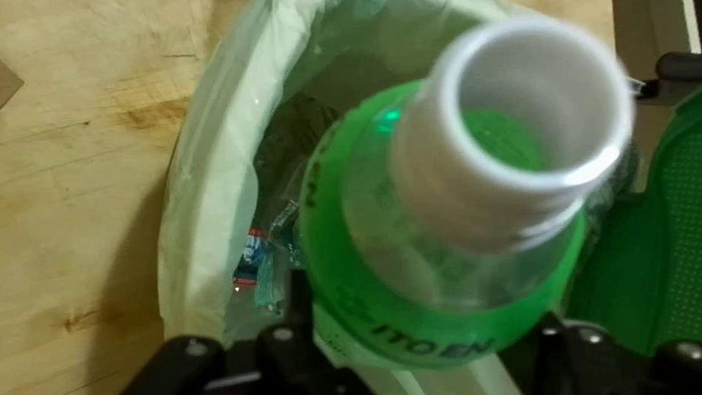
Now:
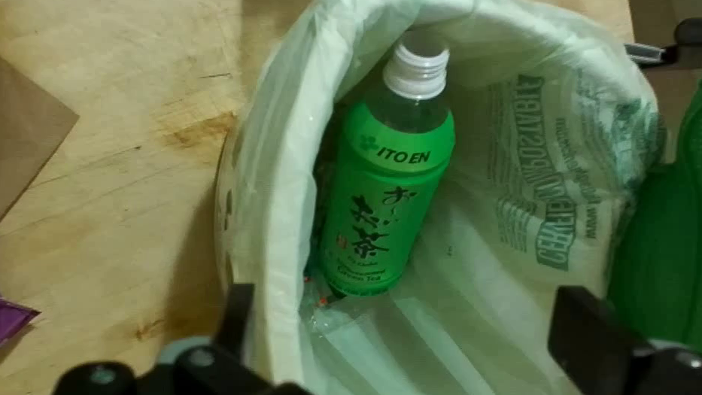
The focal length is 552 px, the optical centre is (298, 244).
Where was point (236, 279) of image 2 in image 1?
[161, 274]
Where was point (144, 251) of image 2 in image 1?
[83, 235]
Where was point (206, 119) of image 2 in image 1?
[165, 100]
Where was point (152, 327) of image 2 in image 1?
[83, 318]
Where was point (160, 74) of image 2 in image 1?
[118, 47]
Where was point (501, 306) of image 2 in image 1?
hidden
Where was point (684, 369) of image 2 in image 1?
on the gripper
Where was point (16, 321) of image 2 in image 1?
out of view
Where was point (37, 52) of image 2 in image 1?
out of view
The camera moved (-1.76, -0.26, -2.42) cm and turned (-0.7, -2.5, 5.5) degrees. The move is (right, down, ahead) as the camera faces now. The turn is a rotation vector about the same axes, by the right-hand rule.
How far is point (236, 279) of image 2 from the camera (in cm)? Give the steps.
Same point in image 1: (161, 274)
Lens distortion: small
With the camera's turn undone = (161, 274) rotated by (0.7, 2.5, -5.5) degrees = (189, 279)
Disparity in x = 189 − 236 = -47 px
Pixels from centre = 189 − 298 = -109 px
Depth = (focal length × move right − pixels from centre × move ahead) / disparity = (552 × (-1.76) − (-109) × (-2.42)) / (-47) = (-971.52 − 263.78) / (-47) = -1235.3 / (-47) = 26.3 cm
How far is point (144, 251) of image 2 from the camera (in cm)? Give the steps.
Same point in image 1: (83, 235)
Lens distortion: small
With the camera's turn undone = (83, 235) rotated by (0.7, 2.5, -5.5) degrees = (110, 248)
Disparity in x = 110 − 144 = -34 px
Pixels from centre = 110 − 298 = -188 px
Depth = (focal length × move right − pixels from centre × move ahead) / disparity = (552 × (-1.76) − (-188) × (-2.42)) / (-34) = (-971.52 − 454.96) / (-34) = -1426.48 / (-34) = 42.0 cm
